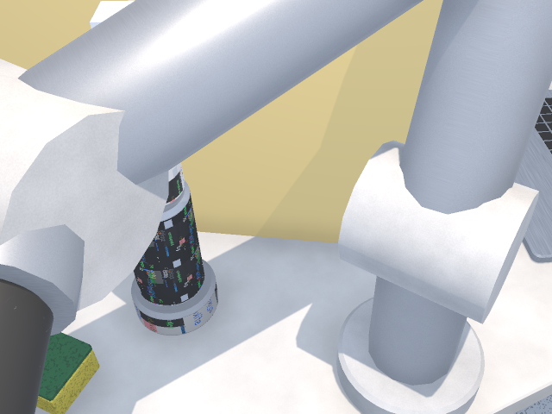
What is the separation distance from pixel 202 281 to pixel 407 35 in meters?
0.296

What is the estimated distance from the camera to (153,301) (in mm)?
580

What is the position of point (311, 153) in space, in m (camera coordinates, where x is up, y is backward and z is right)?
(0.053, -0.601, 0.036)

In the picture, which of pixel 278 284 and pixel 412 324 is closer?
pixel 412 324

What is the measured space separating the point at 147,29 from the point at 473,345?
1.366 ft

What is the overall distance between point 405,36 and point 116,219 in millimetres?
318

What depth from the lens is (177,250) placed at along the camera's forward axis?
53.5 cm

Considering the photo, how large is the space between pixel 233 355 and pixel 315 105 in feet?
0.823

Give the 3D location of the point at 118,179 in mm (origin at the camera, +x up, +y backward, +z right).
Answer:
(12, -277, -72)

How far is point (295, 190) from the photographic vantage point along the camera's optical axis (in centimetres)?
63.8

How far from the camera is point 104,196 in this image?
0.274 m

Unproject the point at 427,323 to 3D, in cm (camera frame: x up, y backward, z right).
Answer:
(-8.8, -45.6, 11.4)

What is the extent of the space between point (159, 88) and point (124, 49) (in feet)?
0.075

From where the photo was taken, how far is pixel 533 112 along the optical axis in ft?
1.200

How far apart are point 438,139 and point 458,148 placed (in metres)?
0.013

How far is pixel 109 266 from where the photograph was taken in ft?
0.969

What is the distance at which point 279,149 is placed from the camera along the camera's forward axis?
603mm

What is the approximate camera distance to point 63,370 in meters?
0.537

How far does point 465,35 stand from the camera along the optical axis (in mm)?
347

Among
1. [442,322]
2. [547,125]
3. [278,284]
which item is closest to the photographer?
[442,322]

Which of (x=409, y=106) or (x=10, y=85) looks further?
(x=409, y=106)

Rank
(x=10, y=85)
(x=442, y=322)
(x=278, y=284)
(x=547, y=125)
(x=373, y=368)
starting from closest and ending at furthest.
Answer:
(x=10, y=85)
(x=442, y=322)
(x=373, y=368)
(x=278, y=284)
(x=547, y=125)

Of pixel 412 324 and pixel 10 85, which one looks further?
pixel 412 324
